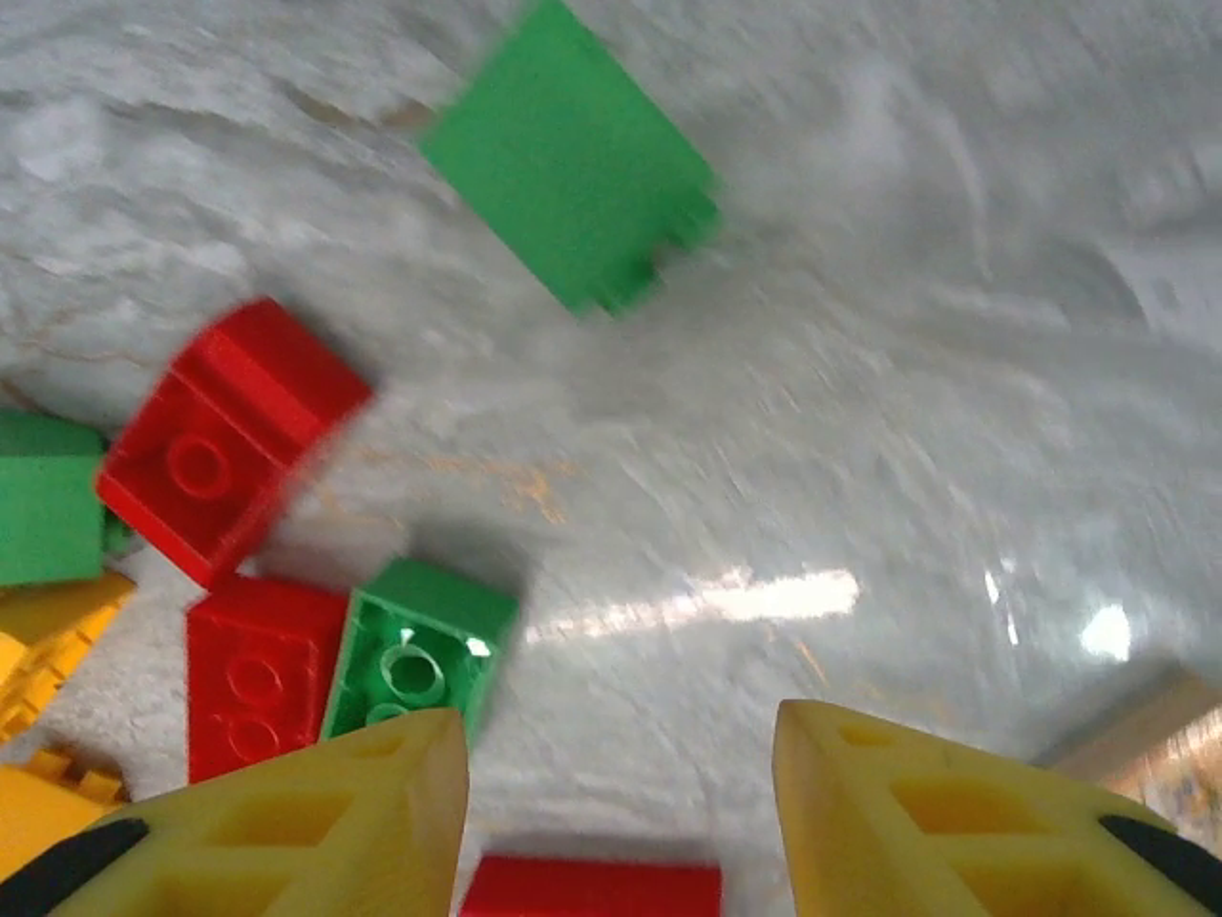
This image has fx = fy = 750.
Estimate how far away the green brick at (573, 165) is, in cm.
11.5
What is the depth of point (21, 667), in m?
0.173
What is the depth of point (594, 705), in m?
0.179
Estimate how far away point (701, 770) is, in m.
0.179
